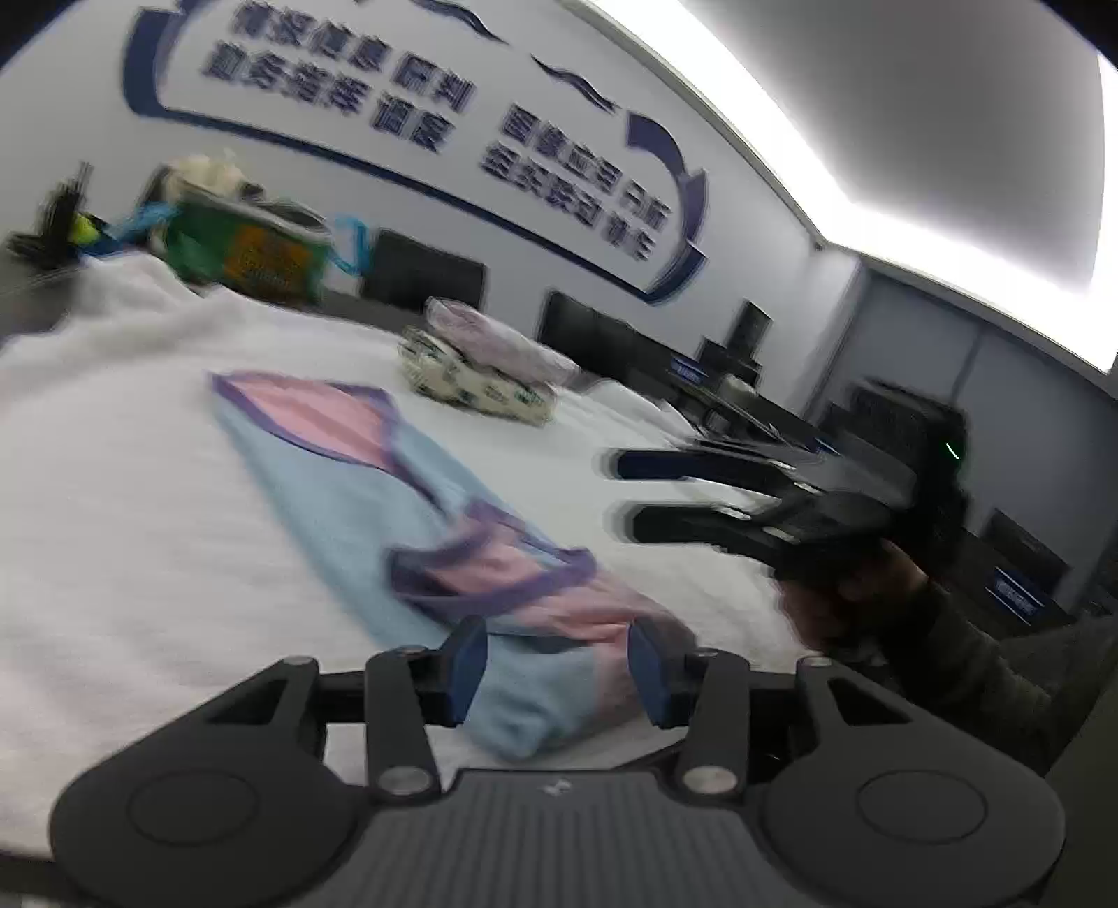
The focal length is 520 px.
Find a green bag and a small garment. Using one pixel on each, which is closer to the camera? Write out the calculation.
Green bag: at (270, 250), depth ≈ 61.6 cm
Small garment: at (495, 345), depth ≈ 54.6 cm
Comparison: 54.6 < 61.6
Closer: small garment
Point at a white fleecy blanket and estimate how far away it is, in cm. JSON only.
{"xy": [153, 581], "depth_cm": 16.2}
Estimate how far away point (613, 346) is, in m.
2.028
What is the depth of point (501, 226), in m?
2.635
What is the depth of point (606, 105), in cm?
243.4
